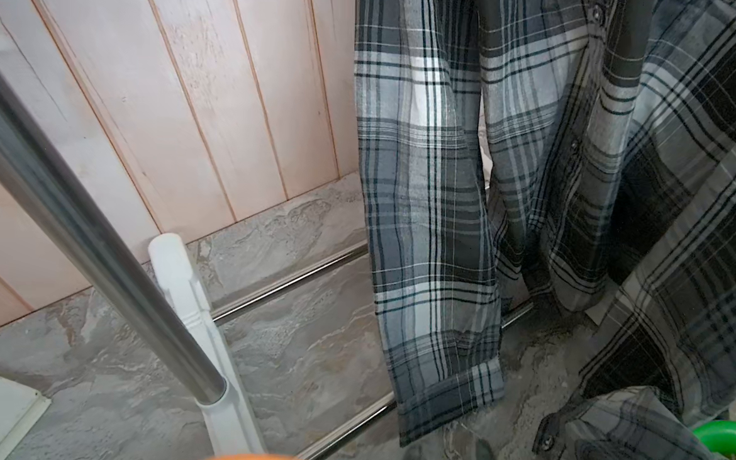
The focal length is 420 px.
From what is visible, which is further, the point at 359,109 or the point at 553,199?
the point at 553,199

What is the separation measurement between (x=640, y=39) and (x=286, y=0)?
343 millimetres

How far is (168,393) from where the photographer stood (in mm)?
432

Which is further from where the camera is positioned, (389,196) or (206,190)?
(206,190)

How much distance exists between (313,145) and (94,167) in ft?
0.715

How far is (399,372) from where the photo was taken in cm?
34.7

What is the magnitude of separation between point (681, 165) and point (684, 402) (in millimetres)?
158

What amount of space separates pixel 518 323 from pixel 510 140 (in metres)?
0.221

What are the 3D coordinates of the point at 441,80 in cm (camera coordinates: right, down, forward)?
(5.0, -9.1, 26.8)

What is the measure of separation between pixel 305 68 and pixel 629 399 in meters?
0.438

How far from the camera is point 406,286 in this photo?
1.097ft

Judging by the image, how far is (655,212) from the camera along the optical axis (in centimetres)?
27.8

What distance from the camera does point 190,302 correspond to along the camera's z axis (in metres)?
0.441

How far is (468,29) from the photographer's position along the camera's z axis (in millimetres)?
263

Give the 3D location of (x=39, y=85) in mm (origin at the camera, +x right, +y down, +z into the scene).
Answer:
(-257, -110, 397)

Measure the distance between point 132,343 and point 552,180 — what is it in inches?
16.67

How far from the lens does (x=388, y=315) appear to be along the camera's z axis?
13.20 inches

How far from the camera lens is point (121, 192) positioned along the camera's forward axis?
18.93 inches

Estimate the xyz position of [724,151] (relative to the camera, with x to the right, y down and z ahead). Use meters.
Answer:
(0.220, -0.045, 0.223)

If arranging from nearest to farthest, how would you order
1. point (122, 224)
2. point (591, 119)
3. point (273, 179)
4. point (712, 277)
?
point (712, 277) → point (591, 119) → point (122, 224) → point (273, 179)

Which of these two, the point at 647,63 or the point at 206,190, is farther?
the point at 206,190

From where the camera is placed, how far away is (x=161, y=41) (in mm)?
415

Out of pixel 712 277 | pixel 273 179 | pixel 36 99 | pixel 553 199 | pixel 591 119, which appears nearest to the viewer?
pixel 712 277
